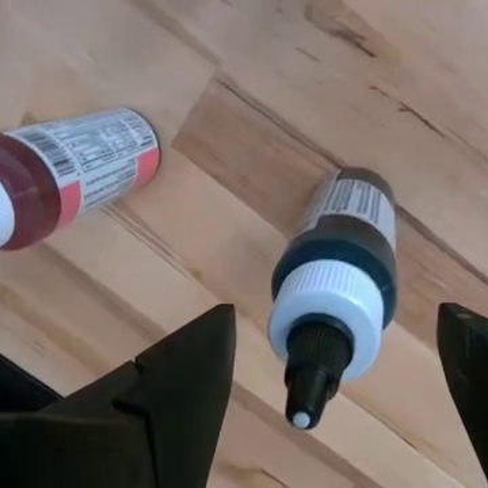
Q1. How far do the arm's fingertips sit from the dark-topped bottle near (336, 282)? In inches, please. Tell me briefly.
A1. From the fingertips, the distance to the dark-topped bottle near (336, 282) comes to 0.5 inches.

